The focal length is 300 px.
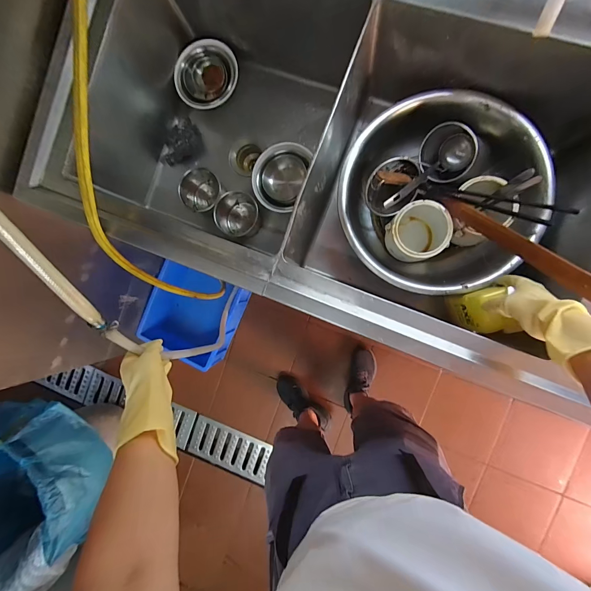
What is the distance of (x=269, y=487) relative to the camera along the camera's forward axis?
66.8 centimetres

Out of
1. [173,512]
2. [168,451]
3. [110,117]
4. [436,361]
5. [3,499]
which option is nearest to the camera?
[173,512]

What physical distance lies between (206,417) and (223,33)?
148.2cm

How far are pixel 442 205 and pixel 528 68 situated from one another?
298 millimetres

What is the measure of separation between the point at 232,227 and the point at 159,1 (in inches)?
21.16

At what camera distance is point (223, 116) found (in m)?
0.88

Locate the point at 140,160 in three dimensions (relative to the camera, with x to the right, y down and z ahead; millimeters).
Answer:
(-469, -406, 913)

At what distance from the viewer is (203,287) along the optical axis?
141.8 cm

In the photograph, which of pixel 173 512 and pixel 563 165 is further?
pixel 563 165

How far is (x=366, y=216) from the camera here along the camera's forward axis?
0.81 metres

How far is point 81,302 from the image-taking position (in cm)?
45.6

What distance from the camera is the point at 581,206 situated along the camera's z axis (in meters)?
0.61

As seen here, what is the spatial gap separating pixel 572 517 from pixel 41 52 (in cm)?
232.0

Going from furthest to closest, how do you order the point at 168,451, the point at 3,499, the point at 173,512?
the point at 3,499
the point at 168,451
the point at 173,512

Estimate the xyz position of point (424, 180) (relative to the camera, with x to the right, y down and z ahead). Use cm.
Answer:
(28.5, -25.4, 67.1)

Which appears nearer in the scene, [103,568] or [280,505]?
[103,568]

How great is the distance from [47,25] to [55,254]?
20.12 inches

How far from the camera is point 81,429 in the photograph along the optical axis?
45.62 inches

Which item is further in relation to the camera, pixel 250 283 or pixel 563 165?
pixel 563 165

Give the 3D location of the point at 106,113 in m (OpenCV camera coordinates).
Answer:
(-0.495, -0.477, 0.792)

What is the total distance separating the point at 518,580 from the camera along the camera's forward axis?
21.3 cm

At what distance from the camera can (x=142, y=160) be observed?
3.012 feet

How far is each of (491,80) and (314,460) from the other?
89.9 centimetres
